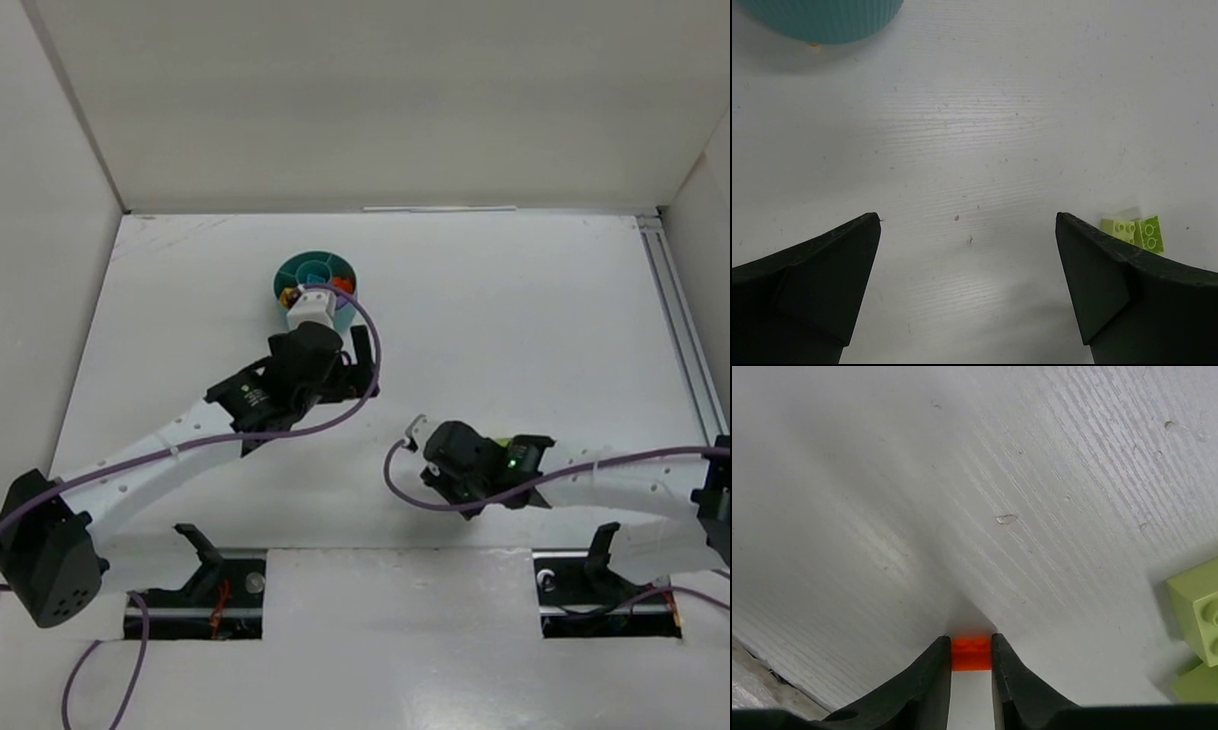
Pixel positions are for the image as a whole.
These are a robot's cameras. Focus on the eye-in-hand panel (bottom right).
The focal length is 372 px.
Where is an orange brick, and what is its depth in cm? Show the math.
Pixel: (971, 653)
Endpoints: (971, 636), (971, 671)
Size in pixels = 671 - 636 = 35 px
Actual size ≈ 1.4 cm
Distance from the camera = focal length × actual size / size in pixels = 372 × 1.4 / 35 = 14.9 cm
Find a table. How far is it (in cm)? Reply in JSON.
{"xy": [1057, 479], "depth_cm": 12.3}
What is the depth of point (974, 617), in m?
0.15
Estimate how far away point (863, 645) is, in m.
0.15
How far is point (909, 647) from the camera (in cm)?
15.1
